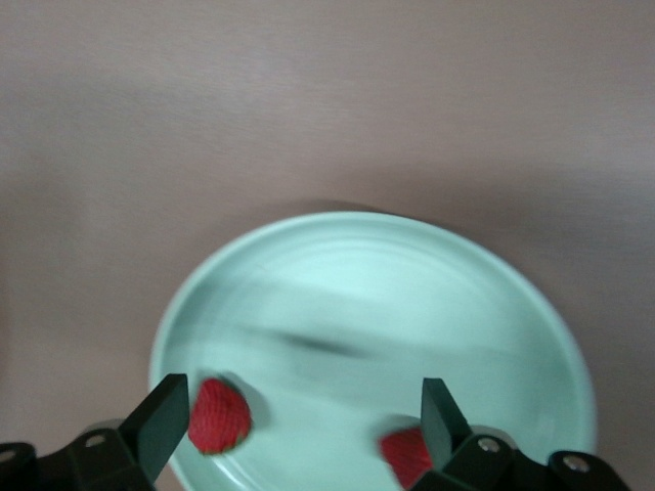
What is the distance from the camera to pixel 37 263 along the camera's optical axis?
0.220 meters

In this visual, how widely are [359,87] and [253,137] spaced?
0.053 metres

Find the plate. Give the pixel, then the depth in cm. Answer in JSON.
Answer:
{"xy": [389, 286], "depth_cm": 18.5}

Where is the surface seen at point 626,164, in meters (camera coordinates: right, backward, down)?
(0.122, -0.162, -0.035)

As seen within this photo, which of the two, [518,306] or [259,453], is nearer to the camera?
[518,306]

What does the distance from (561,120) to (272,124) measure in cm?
12.3

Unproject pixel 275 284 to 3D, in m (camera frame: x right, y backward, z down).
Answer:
(-0.027, -0.192, 0.017)

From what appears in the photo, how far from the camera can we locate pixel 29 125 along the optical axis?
0.658ft

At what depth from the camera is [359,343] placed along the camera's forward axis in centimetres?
19.5

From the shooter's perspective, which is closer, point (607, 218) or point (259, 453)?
point (607, 218)

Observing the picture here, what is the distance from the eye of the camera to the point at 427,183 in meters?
0.176

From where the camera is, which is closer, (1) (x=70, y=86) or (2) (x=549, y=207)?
(2) (x=549, y=207)

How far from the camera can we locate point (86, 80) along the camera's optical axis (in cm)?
19.0

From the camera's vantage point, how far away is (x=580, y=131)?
0.531 feet

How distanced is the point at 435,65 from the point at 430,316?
110 mm

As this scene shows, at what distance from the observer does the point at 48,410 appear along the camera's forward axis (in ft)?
0.799

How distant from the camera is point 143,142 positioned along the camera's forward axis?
19.3 centimetres

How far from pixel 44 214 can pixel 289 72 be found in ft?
0.501
